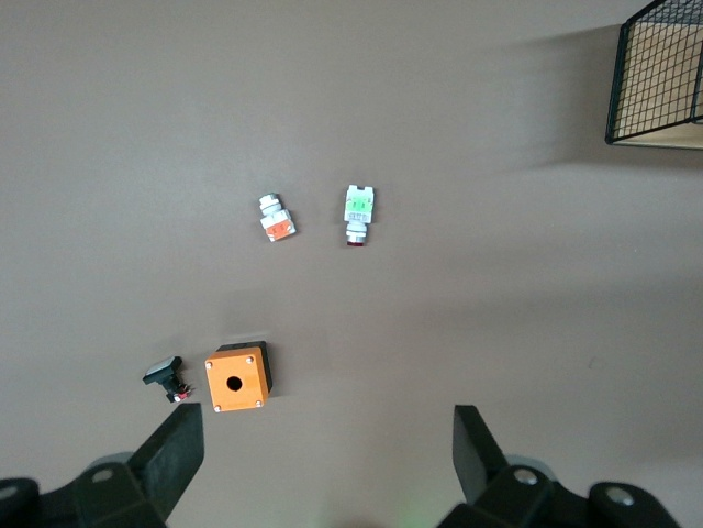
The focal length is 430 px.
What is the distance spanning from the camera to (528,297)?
2.056 ft

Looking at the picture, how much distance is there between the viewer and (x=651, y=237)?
0.61 meters

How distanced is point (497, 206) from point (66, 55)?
0.64m

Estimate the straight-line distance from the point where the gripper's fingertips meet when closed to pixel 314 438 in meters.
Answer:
0.54

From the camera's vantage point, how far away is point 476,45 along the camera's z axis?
578 mm

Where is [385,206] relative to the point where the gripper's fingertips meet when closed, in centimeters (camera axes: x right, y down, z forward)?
(5.3, -15.2, 44.7)

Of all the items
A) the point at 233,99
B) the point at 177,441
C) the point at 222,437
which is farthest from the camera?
the point at 222,437

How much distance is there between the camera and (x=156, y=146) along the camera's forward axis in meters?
0.60

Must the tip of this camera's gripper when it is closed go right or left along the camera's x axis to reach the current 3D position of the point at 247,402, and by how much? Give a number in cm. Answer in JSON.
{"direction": "left", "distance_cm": 14.0}

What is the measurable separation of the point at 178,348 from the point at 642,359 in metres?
0.70

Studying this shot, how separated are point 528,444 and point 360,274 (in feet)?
1.23

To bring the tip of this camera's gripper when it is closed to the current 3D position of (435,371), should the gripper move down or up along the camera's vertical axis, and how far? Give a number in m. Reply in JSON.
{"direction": "down", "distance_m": 0.093}

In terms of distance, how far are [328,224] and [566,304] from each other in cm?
36.9

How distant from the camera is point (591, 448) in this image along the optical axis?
660 mm

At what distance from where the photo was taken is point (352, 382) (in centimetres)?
65.0

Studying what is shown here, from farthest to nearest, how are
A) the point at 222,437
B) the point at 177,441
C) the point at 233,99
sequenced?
the point at 222,437 → the point at 233,99 → the point at 177,441

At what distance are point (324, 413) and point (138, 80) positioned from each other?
553mm

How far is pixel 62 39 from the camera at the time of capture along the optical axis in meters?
0.58

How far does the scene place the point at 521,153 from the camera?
23.53 inches

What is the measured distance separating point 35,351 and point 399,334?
1.837ft

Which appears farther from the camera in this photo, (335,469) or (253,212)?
(335,469)

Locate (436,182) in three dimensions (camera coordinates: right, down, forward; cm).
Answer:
(11.6, -12.3, 60.5)

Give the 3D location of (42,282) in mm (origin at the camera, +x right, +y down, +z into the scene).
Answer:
(-471, 20, 635)

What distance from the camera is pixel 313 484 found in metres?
0.68

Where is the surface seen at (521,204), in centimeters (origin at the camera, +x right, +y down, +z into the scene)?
(23.8, -9.2, 60.8)

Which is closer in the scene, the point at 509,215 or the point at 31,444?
the point at 509,215

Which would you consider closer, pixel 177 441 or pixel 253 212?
pixel 177 441
